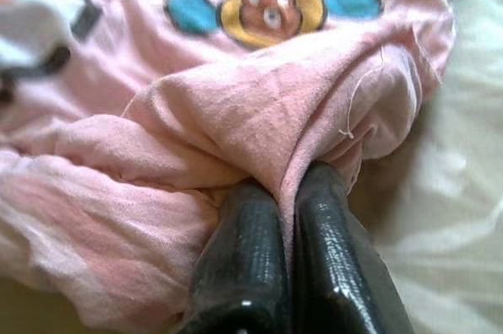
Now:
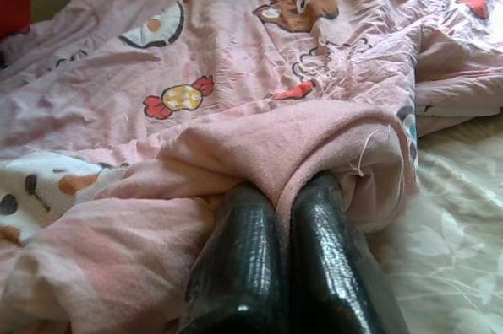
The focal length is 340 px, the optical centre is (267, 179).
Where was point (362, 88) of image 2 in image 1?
out of view
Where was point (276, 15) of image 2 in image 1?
out of view
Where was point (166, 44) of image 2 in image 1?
out of view
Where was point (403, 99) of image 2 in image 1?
out of view
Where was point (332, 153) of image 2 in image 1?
moved
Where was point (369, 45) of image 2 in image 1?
out of view
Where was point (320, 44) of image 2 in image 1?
out of view
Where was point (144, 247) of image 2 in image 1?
moved
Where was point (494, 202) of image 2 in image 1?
out of view
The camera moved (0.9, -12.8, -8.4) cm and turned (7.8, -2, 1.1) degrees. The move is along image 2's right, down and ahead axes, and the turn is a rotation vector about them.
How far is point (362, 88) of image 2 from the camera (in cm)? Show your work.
In image 1: out of view, so can't triangulate
Depth by eye: about 37.9 cm
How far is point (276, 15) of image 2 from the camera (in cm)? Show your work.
In image 1: out of view, so can't triangulate
Depth by eye: about 65.2 cm
